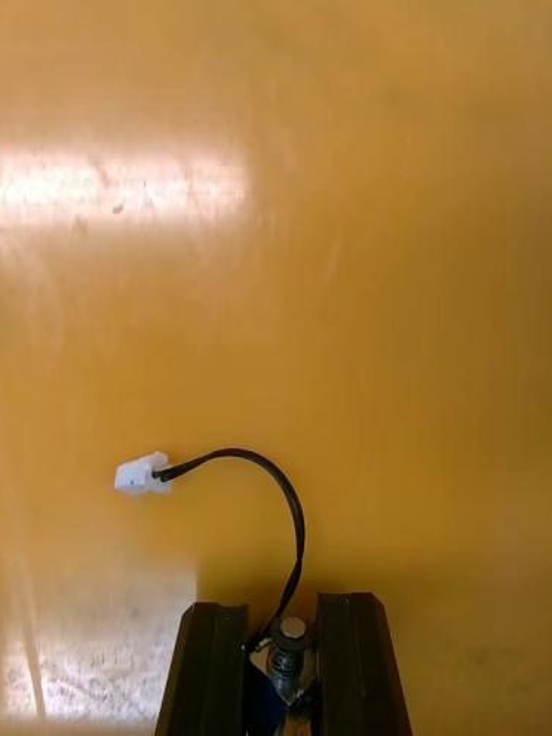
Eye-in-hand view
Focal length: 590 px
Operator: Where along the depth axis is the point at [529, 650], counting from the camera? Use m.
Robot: 0.106
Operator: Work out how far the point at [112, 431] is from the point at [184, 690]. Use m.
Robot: 0.040
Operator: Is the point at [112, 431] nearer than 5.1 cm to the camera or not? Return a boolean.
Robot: false
